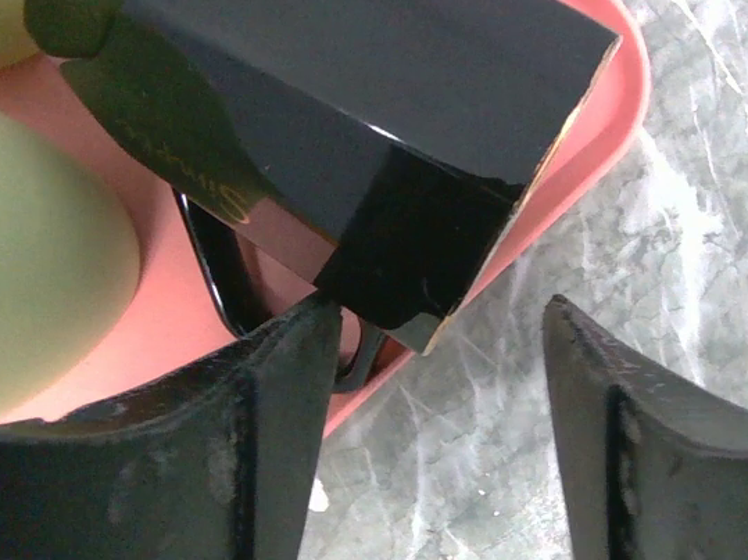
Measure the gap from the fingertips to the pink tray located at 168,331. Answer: The pink tray located at 168,331 is 3.4 inches away.
